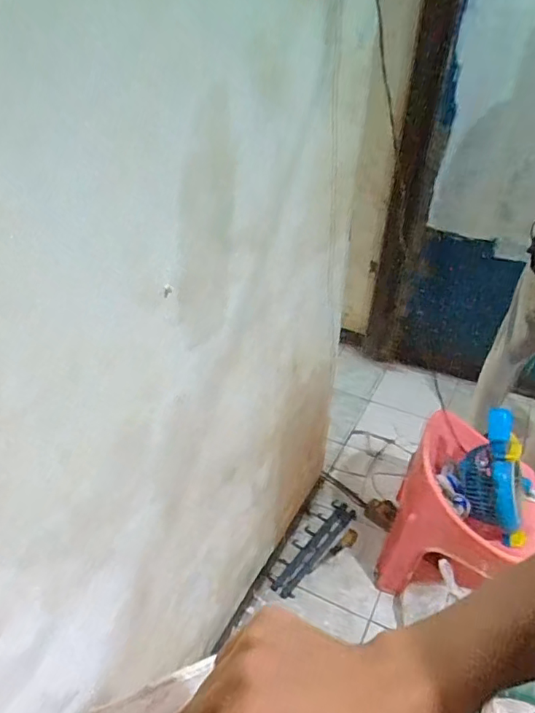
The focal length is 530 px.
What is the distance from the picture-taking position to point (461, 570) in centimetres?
147.1

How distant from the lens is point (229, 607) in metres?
1.26

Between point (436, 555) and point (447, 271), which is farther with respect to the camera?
point (447, 271)

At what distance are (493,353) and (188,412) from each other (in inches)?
57.38

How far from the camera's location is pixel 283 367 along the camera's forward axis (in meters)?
1.24

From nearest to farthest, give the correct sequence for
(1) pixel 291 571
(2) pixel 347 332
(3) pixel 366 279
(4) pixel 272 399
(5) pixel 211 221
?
(5) pixel 211 221, (4) pixel 272 399, (1) pixel 291 571, (3) pixel 366 279, (2) pixel 347 332

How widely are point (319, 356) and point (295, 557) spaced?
2.178 ft

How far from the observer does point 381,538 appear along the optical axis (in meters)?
1.69

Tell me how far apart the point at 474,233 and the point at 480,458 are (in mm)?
817

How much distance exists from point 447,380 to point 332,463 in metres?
0.86

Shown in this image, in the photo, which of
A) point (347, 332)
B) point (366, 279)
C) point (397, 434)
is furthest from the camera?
point (347, 332)

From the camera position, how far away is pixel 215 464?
1.06 m

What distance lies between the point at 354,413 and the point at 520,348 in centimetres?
67.0

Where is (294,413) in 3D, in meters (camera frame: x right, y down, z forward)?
(0.070, 0.147, 1.367)

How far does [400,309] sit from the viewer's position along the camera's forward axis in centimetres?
243.4

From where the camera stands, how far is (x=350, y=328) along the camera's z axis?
2751mm

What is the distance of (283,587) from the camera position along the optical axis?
1542mm

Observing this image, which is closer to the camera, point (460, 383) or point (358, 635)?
point (358, 635)

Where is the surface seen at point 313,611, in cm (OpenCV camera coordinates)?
(13.1, 72.2, 151.2)

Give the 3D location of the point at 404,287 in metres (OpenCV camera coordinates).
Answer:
(0.582, -0.293, 2.271)

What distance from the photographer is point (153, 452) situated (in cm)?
83.6

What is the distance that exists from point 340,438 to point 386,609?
678 millimetres

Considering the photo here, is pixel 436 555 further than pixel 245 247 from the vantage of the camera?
Yes
